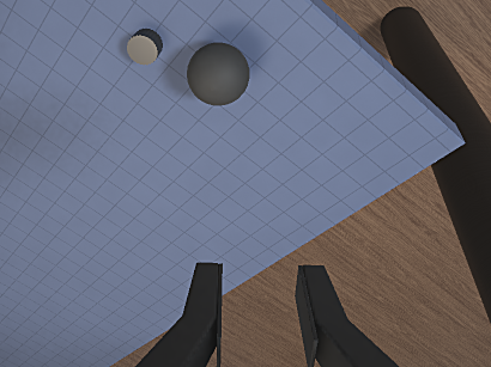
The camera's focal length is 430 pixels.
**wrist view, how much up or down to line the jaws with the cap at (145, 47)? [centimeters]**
0.9 cm up

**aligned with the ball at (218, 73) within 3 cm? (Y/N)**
Y

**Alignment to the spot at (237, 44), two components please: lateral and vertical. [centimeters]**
0.2 cm to the left; 1.0 cm up

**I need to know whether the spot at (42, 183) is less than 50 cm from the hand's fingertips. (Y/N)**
Y

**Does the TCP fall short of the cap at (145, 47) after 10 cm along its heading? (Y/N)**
Y

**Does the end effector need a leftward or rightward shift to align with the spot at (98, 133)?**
Left

